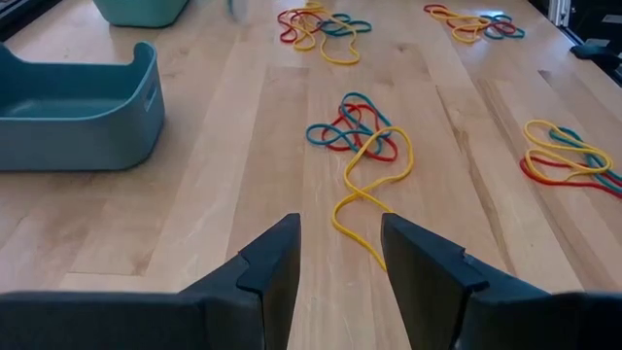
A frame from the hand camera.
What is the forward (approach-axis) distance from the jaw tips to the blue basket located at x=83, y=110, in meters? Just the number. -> 0.186
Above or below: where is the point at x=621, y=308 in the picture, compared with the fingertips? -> below
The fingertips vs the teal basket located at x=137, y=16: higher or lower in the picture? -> lower
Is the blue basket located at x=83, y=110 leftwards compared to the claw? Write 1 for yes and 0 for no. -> 1
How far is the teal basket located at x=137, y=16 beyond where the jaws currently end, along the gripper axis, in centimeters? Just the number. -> 32.2
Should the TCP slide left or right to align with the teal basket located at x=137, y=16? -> left
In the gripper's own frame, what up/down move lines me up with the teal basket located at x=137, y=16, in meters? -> 0.111 up
